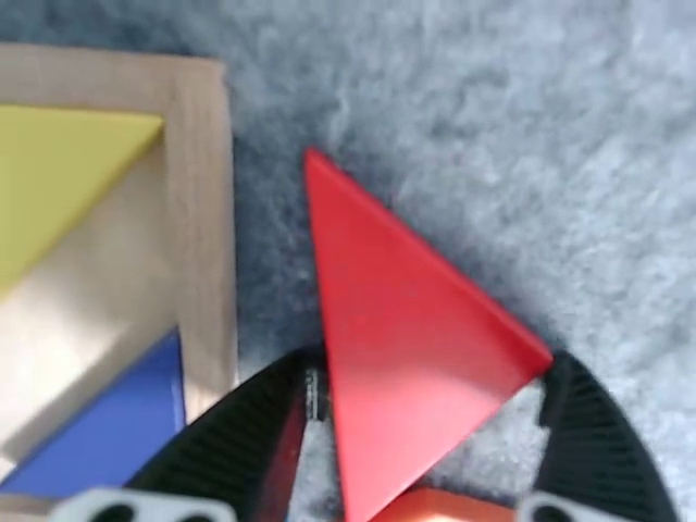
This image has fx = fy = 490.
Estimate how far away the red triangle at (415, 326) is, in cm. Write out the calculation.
True span ≈ 3.9 cm
Edge pixels: (325, 337), (510, 316)
Span in pixels = √((510 - 325)² + (337 - 316)²) = 186 px
Distance from the camera = focal length · true span / span in pixels = 490 · 3.9 / 186 = 10.3 cm
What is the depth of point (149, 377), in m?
0.109
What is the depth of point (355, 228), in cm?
9.6
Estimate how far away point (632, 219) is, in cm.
10.3
